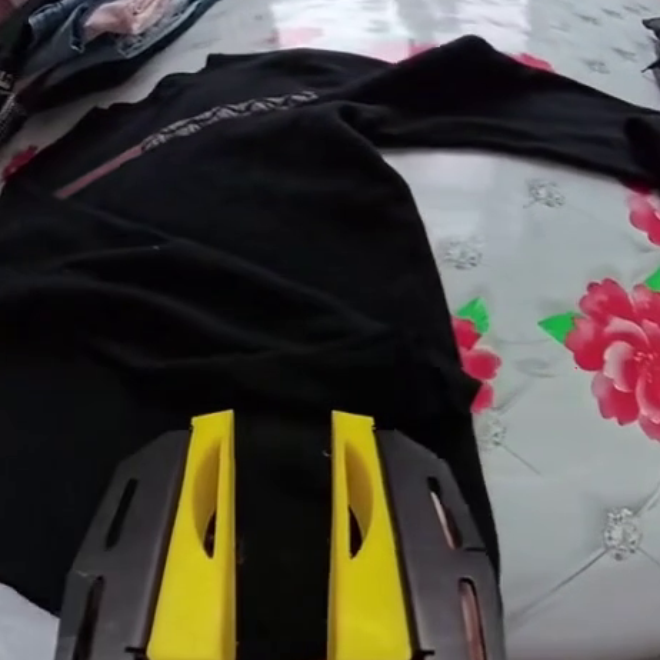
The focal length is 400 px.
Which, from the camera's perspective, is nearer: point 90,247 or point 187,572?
point 187,572

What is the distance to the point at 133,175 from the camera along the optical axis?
14.08 inches

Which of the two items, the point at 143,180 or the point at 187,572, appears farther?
the point at 143,180

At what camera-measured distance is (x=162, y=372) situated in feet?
0.804

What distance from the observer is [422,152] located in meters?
0.337

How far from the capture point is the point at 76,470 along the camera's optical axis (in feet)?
0.736

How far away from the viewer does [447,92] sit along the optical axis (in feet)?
1.174

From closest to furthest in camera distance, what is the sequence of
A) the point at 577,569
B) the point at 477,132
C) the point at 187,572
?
the point at 187,572
the point at 577,569
the point at 477,132

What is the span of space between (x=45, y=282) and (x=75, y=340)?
0.067 metres

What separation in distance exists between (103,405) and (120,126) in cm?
36.7

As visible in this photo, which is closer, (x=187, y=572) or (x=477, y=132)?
(x=187, y=572)

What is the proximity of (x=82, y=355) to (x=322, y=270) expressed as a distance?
189 millimetres

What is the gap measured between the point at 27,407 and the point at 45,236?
0.186 m

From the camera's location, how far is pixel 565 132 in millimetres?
339

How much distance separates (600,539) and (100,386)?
1.104 ft

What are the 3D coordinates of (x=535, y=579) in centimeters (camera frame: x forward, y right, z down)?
(17.5, 11.8, 12.5)

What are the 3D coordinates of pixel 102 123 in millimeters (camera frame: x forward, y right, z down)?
(437, -274, -283)

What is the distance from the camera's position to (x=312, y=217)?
0.296 metres

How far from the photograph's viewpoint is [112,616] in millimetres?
49

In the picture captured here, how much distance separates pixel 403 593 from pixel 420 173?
1.057 ft

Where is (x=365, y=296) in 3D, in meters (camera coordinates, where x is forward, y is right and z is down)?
(0.267, 0.023, -0.022)

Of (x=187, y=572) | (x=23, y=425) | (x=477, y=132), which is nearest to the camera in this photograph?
(x=187, y=572)

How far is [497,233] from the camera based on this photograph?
288 millimetres
